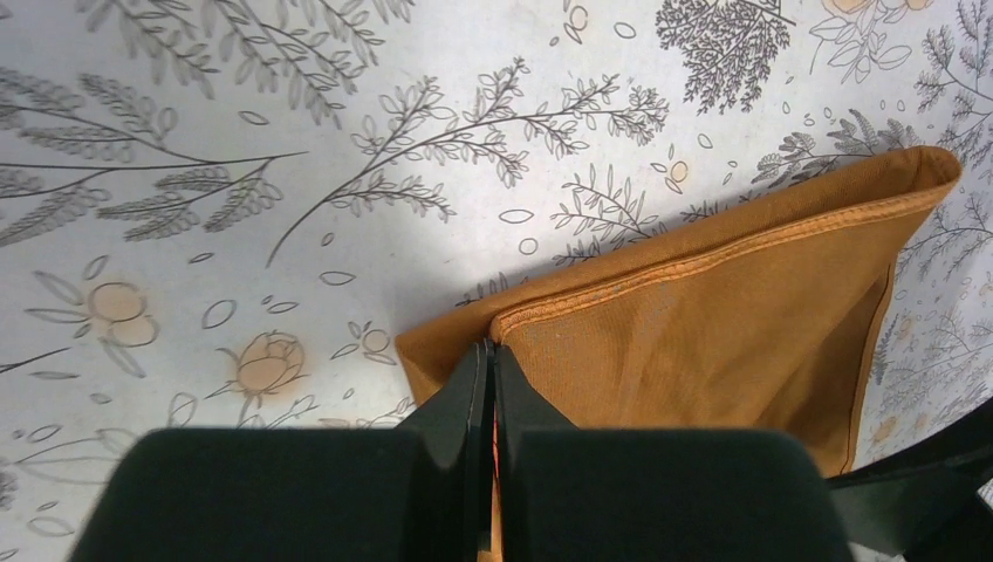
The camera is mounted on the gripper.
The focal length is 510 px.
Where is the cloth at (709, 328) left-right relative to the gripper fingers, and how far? 3.3 inches right
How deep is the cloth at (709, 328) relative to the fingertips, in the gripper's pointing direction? About 1.3 inches
